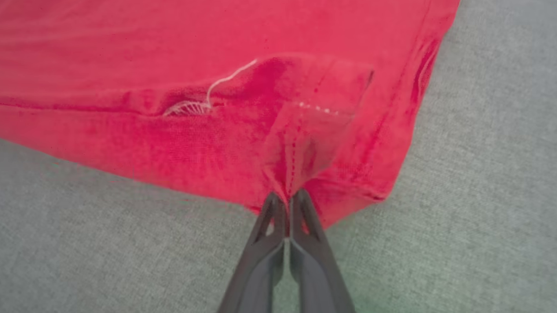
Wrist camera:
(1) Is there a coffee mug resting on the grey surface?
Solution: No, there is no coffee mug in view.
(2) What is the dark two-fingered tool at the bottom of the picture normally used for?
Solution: It is a gripper, used for grasping and moving objects.
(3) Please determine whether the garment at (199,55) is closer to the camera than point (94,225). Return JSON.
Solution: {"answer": false}
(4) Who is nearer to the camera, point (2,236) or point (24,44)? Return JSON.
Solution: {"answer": "point (2,236)"}
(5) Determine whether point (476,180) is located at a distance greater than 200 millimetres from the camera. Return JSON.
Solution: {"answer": false}
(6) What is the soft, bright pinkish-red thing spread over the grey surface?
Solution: A piece of red fabric
